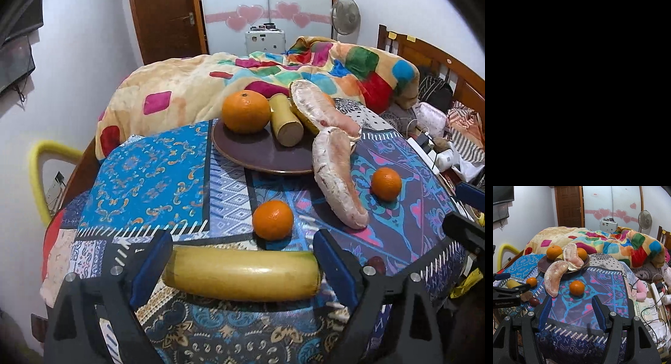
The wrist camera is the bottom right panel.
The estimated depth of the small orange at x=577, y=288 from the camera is 0.187 metres.
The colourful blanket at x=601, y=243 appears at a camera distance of 0.567 metres.
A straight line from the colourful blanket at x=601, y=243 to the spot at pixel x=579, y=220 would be 2.229 metres long.
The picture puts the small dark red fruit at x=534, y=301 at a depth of 0.162 metres.
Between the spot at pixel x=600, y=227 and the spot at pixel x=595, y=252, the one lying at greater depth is the spot at pixel x=600, y=227.
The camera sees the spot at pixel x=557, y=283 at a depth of 0.204 metres.
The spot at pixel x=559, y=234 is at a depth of 0.754 metres.
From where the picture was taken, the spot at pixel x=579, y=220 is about 2.234 metres away.
